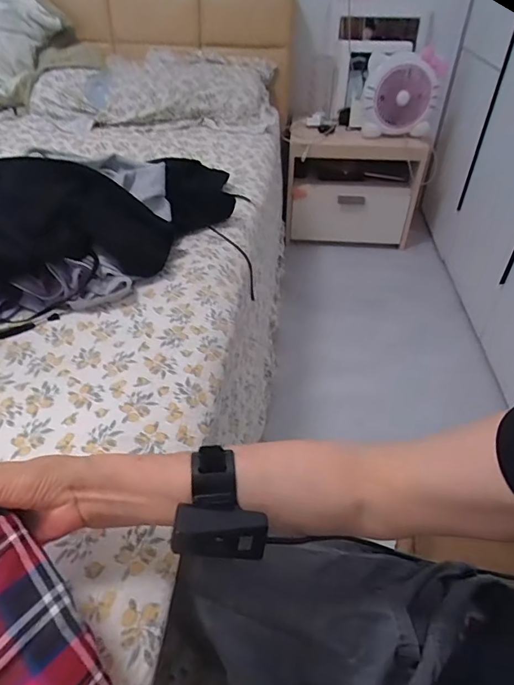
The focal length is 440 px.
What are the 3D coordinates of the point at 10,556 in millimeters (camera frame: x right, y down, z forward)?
(-173, 150, 310)

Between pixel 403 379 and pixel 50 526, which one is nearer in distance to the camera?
pixel 50 526

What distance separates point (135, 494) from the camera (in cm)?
35.6

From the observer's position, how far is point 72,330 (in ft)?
2.12

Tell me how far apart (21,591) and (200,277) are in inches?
20.46

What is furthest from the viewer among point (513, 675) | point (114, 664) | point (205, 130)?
point (205, 130)

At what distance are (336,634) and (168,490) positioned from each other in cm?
22.5

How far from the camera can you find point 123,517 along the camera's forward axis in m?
0.36

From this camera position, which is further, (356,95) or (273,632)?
(356,95)

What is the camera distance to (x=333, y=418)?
4.188ft

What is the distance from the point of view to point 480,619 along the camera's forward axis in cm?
43.0

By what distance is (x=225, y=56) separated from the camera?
138.0cm

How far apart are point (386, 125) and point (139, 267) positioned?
3.789 feet

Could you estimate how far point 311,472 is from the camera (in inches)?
14.17

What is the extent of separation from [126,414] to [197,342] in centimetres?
15.5

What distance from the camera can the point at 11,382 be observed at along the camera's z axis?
564mm

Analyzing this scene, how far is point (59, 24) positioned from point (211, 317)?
124.2 cm

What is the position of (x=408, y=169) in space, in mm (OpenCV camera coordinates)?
(546, -622, 1591)

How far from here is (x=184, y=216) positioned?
0.84 metres

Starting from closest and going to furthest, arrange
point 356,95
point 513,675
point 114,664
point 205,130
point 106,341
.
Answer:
point 114,664 → point 513,675 → point 106,341 → point 205,130 → point 356,95

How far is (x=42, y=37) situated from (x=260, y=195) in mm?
965

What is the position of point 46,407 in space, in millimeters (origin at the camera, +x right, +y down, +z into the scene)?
(-254, 78, 532)

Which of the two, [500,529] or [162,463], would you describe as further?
[162,463]
